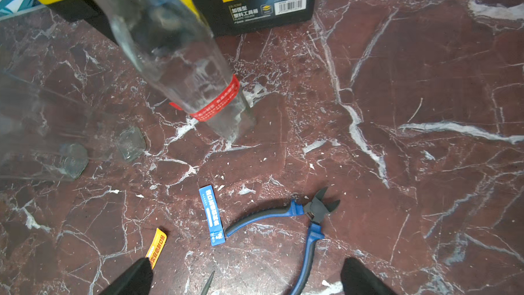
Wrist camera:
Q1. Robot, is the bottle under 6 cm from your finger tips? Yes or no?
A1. no

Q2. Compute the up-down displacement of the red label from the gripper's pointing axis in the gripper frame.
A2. Roughly 5.1 cm up.

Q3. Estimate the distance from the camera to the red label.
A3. The camera is 17.6 cm from the red label.

